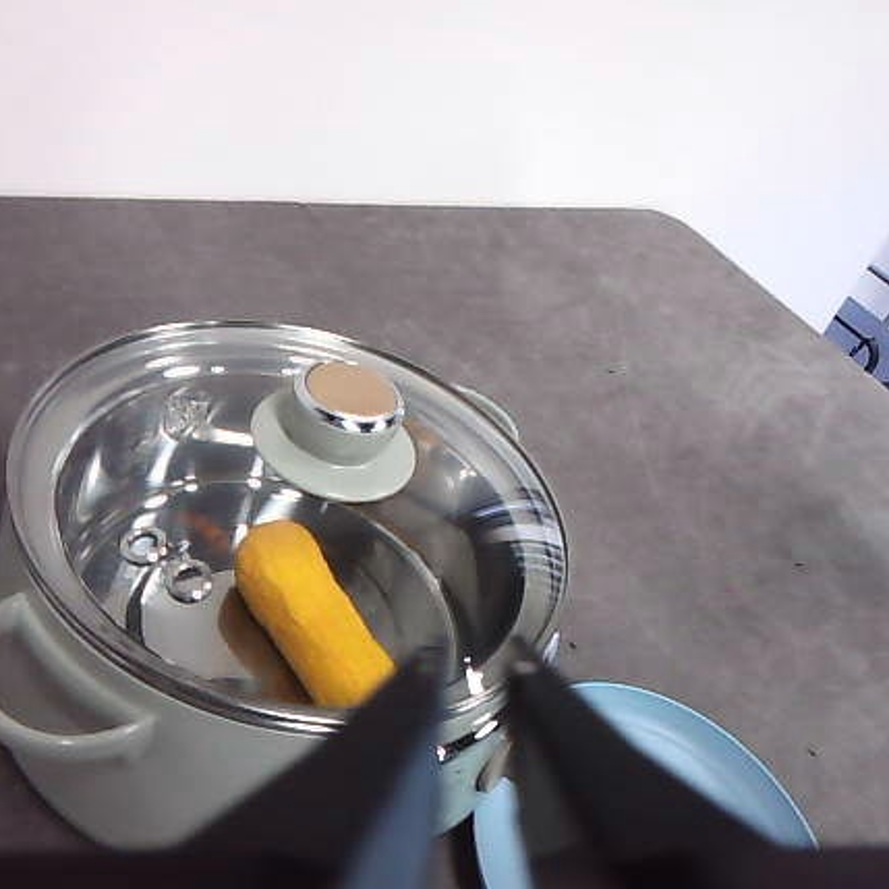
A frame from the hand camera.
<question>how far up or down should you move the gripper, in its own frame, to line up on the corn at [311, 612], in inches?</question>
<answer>5.5 inches down</answer>
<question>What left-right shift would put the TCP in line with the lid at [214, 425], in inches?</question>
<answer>5.0 inches to the left</answer>
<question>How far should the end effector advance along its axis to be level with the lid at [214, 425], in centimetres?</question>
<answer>32.3 centimetres</answer>
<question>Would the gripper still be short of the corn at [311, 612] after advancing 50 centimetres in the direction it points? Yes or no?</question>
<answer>no</answer>
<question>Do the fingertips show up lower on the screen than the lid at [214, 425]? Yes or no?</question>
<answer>yes</answer>
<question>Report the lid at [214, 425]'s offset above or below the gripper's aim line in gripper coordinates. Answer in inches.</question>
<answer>2.5 inches down</answer>
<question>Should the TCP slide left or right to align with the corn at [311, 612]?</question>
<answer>left</answer>
